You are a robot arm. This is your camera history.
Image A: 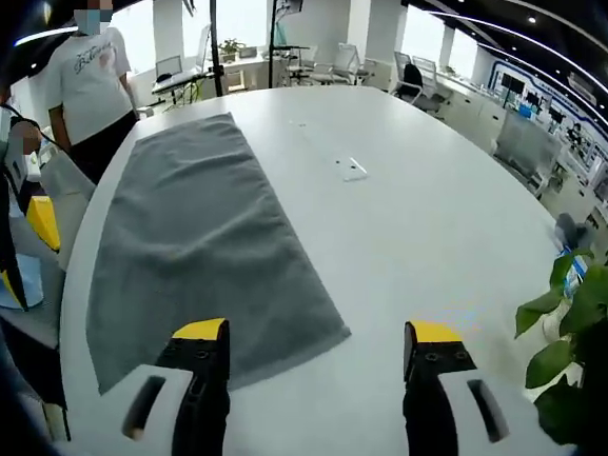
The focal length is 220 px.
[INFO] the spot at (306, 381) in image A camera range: 179 millimetres
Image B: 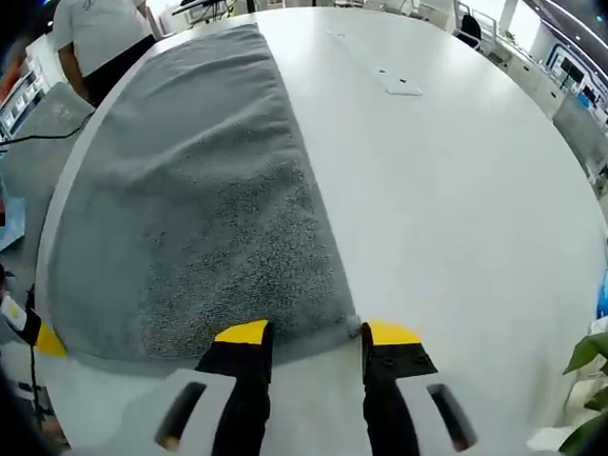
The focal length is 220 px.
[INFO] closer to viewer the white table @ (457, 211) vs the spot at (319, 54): the white table @ (457, 211)
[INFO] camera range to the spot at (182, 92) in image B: 241 millimetres
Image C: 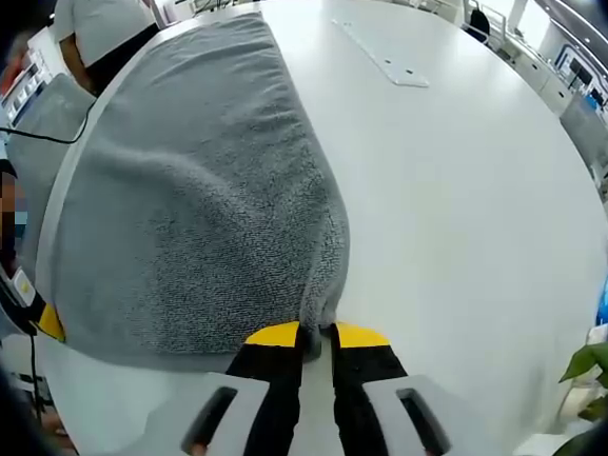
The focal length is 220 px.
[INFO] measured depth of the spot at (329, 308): 122 millimetres
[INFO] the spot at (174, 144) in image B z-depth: 194 millimetres
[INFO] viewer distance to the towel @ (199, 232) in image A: 297 millimetres
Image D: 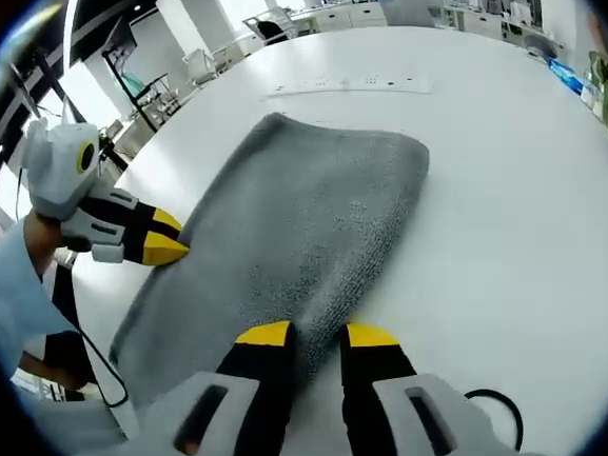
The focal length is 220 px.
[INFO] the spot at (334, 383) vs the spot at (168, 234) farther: the spot at (168, 234)
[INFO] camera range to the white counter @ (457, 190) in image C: 154 millimetres
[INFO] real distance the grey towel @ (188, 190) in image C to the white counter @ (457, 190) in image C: 220 millimetres
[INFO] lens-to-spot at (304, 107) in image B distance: 208 millimetres
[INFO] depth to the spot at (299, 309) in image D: 114 millimetres
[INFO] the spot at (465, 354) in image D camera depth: 88 millimetres
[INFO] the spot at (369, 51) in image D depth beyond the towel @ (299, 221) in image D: 212 millimetres
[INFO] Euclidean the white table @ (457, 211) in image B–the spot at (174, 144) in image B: 277 millimetres
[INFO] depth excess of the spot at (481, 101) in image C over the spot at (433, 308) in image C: 88 millimetres
